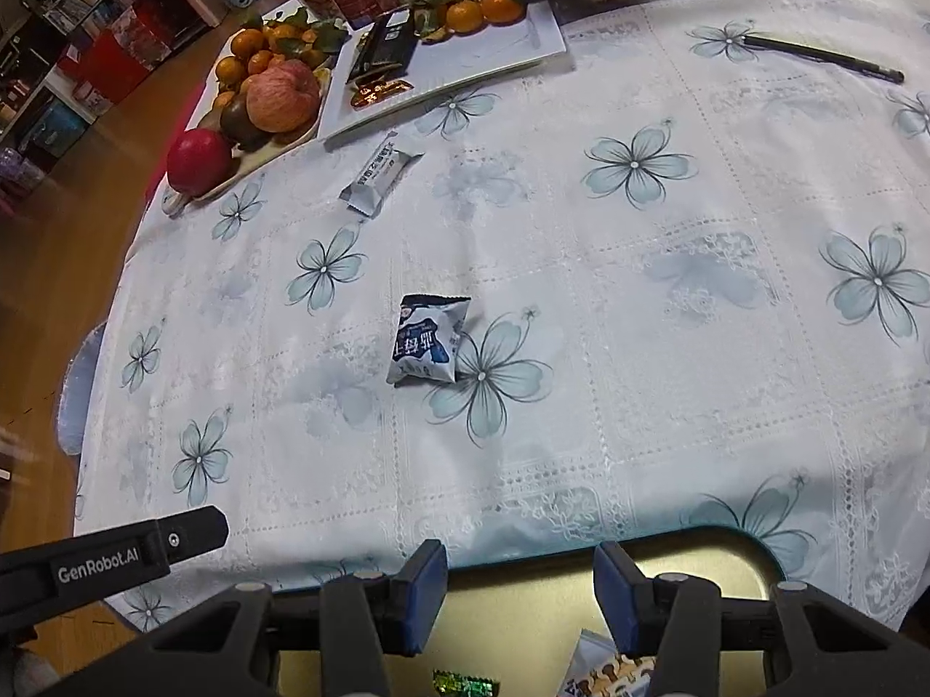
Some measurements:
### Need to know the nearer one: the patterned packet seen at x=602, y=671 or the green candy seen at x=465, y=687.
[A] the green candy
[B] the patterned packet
B

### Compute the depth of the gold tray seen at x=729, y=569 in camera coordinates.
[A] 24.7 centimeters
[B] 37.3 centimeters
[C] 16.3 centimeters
A

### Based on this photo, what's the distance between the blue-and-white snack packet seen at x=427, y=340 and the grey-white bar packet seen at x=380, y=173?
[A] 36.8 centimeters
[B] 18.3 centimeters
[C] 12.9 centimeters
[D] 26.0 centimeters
B

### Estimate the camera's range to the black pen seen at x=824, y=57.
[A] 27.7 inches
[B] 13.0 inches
B

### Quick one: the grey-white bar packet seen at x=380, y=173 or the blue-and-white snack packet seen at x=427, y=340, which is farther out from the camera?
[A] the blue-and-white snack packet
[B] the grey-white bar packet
B

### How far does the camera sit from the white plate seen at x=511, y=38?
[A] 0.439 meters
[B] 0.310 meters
A

